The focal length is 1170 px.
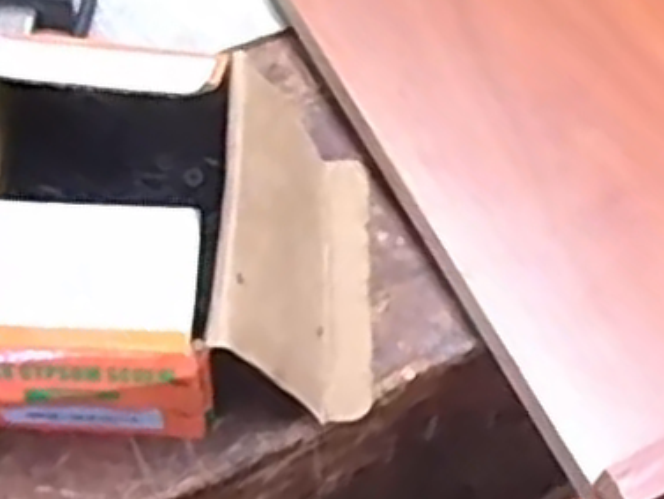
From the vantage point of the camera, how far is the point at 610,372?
1.498 feet

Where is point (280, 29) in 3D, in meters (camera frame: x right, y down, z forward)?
(-0.023, -0.103, 0.552)

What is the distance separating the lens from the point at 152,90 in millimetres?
418

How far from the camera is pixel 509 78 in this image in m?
0.53

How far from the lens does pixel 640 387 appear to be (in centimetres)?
45.3

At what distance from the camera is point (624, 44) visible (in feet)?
1.76

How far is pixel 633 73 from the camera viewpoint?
53.2cm

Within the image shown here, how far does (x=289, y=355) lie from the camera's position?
43.0cm

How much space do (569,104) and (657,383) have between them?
13.7cm

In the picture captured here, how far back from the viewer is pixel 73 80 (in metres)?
0.42

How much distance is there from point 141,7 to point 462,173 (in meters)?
0.18

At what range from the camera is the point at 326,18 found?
1.743ft

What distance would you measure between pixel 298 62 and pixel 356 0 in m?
0.04

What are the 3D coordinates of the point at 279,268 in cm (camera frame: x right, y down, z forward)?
(-1.9, 0.7, 43.7)

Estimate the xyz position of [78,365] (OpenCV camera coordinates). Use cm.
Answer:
(-8.5, 3.9, 40.4)

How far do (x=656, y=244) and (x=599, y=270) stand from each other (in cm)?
3.1
